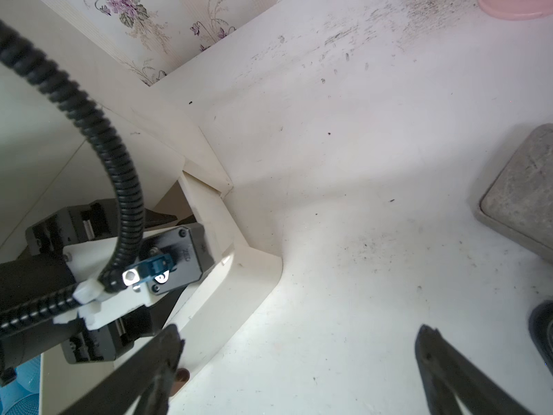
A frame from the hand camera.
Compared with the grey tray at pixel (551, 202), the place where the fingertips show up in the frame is lower.
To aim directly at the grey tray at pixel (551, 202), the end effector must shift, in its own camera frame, up.
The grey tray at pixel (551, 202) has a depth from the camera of 138 millimeters.
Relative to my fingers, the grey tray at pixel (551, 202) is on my right.
